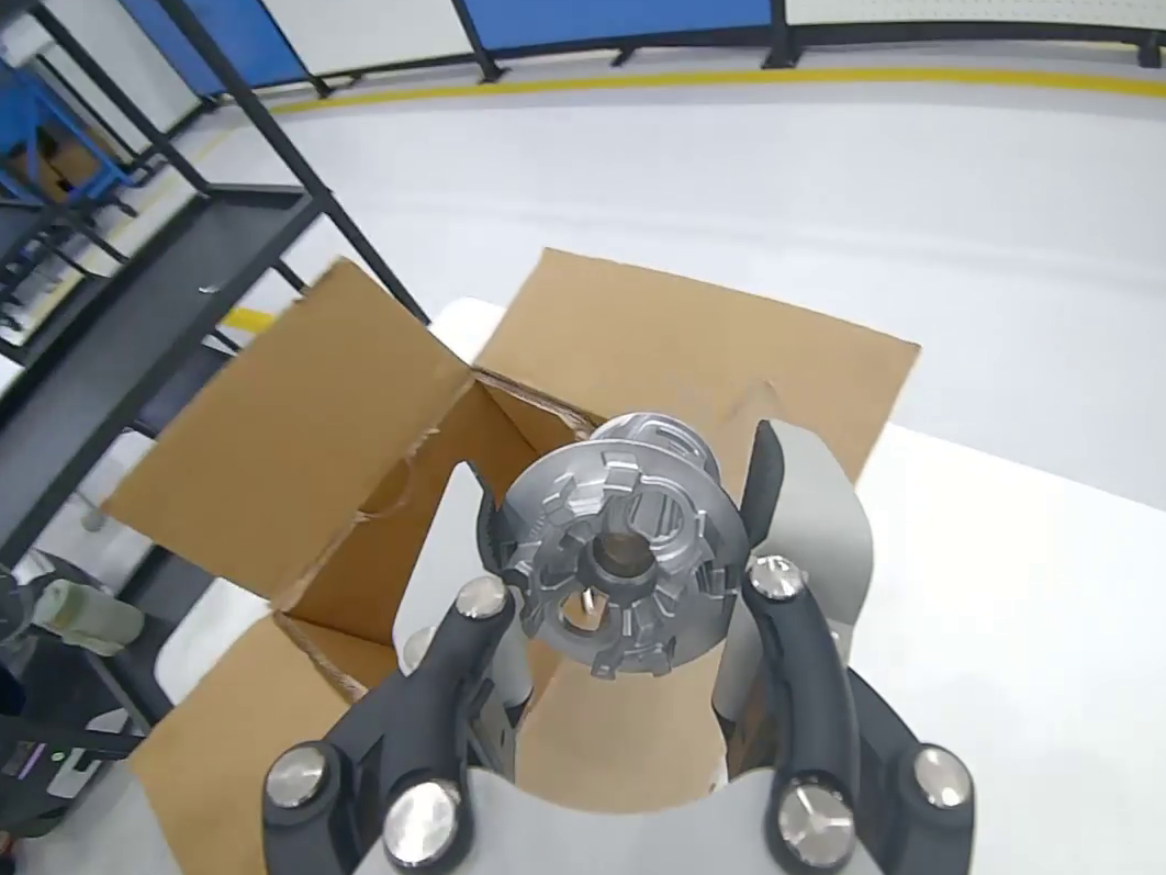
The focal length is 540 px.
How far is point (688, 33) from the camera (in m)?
1.98
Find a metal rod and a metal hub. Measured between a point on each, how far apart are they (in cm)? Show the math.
Metal rod: at (169, 3), depth ≈ 49.2 cm
Metal hub: at (628, 535), depth ≈ 10.9 cm
Offset in the image plane ≈ 68.6 cm
Depth offset = 49.2 - 10.9 = 38.3 cm
Distance = √(offset in the image plane² + depth offset²) = √(68.6² + 38.3²) = 78.6 cm
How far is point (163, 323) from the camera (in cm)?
63.0
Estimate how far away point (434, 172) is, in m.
2.15
